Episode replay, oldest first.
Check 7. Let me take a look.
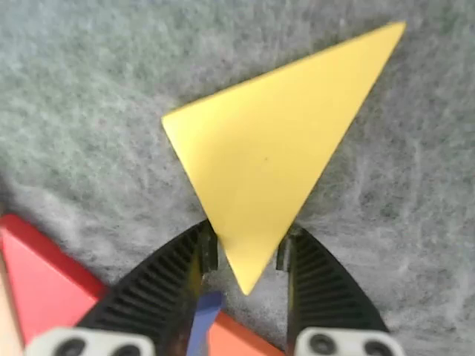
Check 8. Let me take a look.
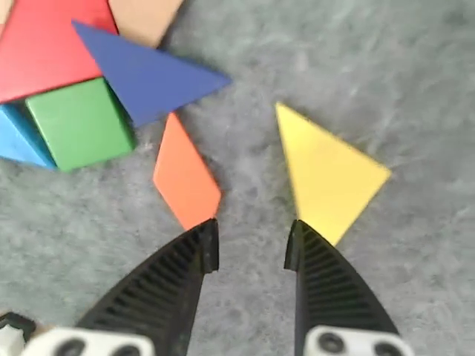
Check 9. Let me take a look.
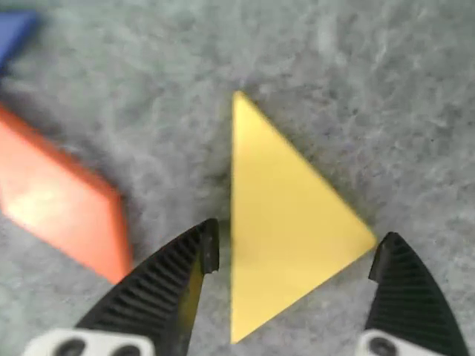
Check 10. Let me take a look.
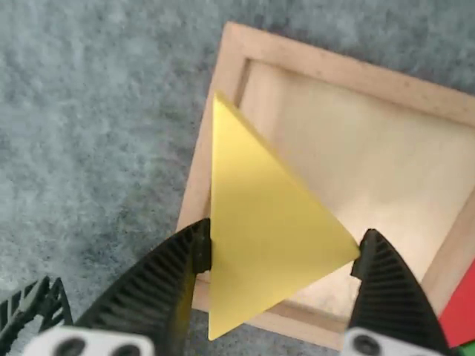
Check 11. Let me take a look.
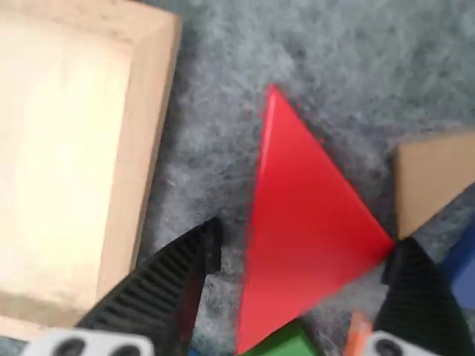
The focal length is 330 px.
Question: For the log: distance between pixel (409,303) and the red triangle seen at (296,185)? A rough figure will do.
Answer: 42 millimeters

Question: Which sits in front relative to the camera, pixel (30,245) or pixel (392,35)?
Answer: Pixel (392,35)

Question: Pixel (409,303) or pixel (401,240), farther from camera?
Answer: Pixel (401,240)

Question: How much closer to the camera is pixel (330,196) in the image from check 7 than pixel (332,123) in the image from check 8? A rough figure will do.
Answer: 56 millimeters

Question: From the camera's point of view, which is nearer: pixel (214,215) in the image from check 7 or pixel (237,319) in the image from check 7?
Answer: Pixel (214,215) in the image from check 7

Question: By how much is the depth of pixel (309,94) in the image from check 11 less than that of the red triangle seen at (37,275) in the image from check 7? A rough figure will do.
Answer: 21 millimeters

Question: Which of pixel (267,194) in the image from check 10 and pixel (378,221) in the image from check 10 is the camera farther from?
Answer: Pixel (378,221) in the image from check 10

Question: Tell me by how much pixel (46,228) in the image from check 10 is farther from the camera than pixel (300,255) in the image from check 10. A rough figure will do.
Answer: 50 millimeters

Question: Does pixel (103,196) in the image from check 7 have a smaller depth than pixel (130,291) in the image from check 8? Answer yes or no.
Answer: No

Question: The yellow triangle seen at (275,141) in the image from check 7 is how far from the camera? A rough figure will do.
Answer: 99 millimeters

